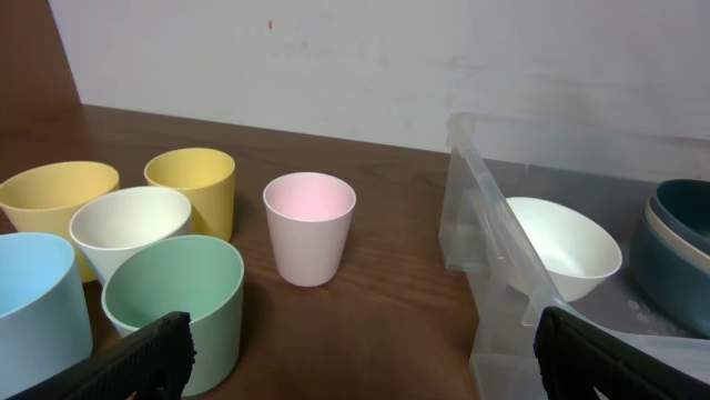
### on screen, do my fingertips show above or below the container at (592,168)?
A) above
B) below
B

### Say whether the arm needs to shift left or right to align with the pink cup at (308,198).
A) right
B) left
B

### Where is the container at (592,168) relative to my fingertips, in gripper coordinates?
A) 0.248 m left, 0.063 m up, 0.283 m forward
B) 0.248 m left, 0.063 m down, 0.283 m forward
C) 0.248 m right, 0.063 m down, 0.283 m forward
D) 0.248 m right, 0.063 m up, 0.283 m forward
C

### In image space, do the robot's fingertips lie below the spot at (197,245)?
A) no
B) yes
B

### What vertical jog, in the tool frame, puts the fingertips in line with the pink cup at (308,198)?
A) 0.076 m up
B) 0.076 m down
B

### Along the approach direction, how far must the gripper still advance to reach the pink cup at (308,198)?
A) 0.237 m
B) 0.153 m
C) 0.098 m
A

